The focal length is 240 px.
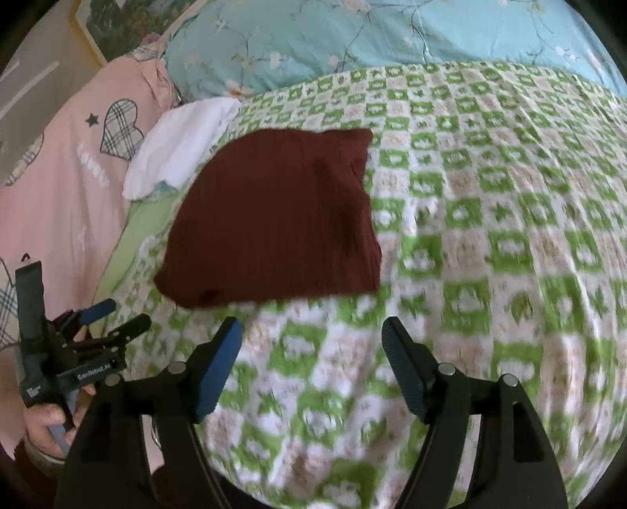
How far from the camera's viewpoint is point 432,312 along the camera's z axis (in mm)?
154

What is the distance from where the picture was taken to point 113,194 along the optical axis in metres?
0.48

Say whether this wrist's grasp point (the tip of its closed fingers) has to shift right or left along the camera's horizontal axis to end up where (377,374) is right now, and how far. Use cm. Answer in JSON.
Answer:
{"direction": "right", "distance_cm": 4.4}

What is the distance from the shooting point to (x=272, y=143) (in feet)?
0.92

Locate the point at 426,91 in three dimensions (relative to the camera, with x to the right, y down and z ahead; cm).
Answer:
(20.7, -29.7, 31.8)

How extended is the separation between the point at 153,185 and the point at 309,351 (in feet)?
1.82

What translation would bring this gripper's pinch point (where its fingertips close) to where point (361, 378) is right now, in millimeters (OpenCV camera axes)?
(34, 47, 20)

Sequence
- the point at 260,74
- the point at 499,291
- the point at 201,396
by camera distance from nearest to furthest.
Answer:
1. the point at 201,396
2. the point at 499,291
3. the point at 260,74

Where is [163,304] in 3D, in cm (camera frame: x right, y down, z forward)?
(-19.4, 6.1, 27.2)

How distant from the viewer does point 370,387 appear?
14.3cm

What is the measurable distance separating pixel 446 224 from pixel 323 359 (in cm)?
15.7

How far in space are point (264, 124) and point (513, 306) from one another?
53.6cm

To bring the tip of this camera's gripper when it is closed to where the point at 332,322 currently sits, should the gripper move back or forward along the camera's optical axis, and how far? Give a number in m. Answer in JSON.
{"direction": "forward", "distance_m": 0.052}

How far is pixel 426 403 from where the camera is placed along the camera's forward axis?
0.06 meters

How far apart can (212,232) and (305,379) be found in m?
0.15

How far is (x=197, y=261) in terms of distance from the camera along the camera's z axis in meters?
0.20

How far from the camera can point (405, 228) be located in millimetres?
212

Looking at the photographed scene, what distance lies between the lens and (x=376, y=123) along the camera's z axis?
12.88 inches

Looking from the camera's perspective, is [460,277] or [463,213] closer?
[460,277]

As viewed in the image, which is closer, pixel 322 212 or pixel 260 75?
pixel 322 212

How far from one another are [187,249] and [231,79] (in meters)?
0.59

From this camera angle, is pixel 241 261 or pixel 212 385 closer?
pixel 212 385

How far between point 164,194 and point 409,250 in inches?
21.82

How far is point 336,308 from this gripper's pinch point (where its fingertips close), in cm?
6.1

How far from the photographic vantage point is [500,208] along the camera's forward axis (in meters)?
0.17

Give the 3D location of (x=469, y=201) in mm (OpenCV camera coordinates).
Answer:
(152, -54, 191)

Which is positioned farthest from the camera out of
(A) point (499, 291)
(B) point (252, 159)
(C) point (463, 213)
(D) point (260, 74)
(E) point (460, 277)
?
(D) point (260, 74)
